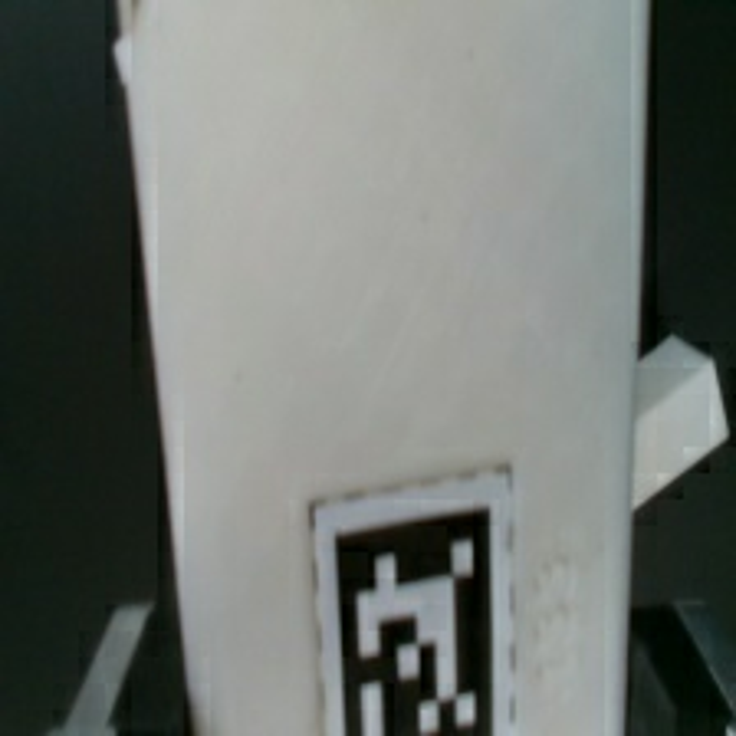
> Report the depth value at the surface at (x=31, y=685).
Roughly 253 mm.
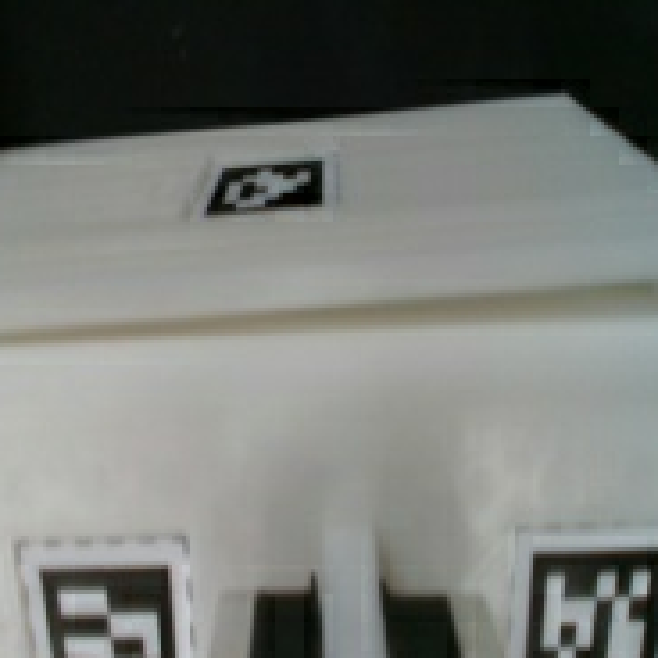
> Report the depth value at the surface at (x=223, y=137).
Roughly 124 mm.
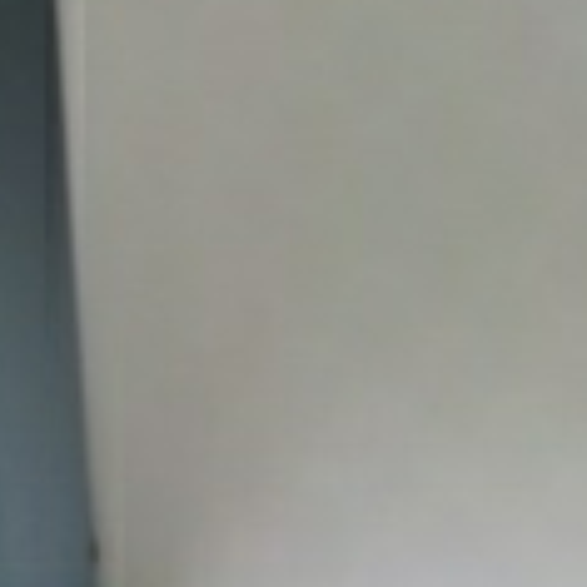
> Report the depth value at the surface at (x=42, y=106).
Roughly 225 mm.
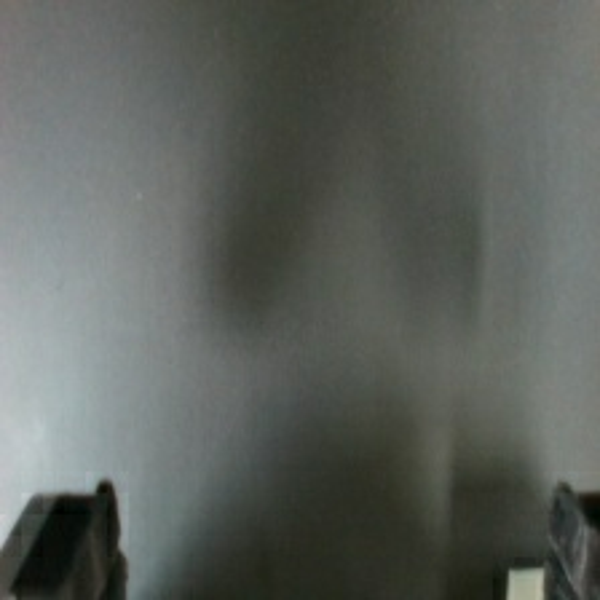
> Report the depth value at the surface at (x=389, y=362).
Roughly 105 mm.
